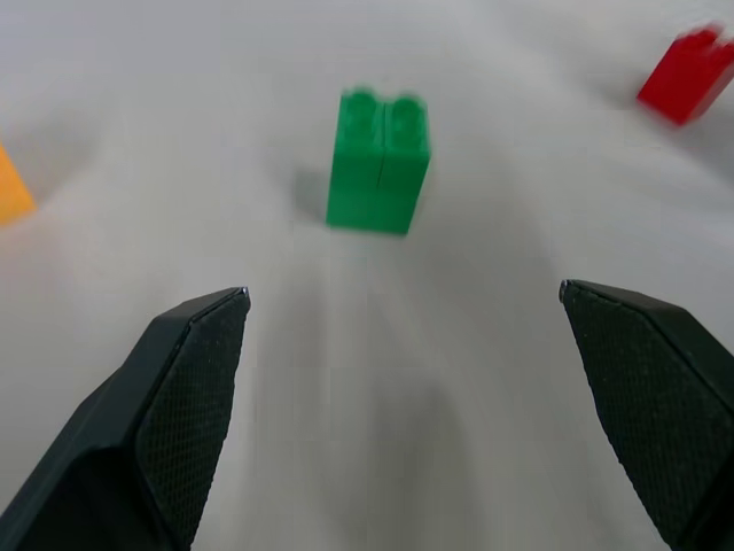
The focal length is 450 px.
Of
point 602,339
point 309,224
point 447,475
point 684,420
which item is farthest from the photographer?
point 309,224

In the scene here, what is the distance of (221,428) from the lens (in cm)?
8.1

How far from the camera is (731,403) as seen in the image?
0.057 meters

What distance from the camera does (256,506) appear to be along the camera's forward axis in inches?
4.21

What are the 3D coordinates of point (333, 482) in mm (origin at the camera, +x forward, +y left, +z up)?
(116, 9, -53)

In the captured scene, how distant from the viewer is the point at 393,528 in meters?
0.112

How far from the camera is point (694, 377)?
6.2cm

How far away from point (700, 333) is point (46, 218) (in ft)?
0.618

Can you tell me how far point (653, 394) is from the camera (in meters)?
0.070

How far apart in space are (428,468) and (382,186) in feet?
0.289

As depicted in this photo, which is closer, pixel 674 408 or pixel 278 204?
pixel 674 408

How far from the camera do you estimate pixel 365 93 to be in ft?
0.507

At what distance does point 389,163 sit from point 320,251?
0.041 metres

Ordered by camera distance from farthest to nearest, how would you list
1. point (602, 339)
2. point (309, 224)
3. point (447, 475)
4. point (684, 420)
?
point (309, 224) → point (447, 475) → point (602, 339) → point (684, 420)

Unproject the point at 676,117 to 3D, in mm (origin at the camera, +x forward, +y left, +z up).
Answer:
(249, -172, 88)

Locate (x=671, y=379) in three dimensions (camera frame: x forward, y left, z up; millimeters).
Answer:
(66, -45, -15)

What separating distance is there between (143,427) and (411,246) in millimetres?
128

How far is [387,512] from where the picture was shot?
0.114m

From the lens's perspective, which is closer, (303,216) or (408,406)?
(408,406)

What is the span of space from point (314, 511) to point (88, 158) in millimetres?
157

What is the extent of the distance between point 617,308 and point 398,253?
9.6 cm

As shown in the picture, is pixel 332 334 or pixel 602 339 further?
pixel 332 334

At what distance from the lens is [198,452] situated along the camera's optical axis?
70 mm
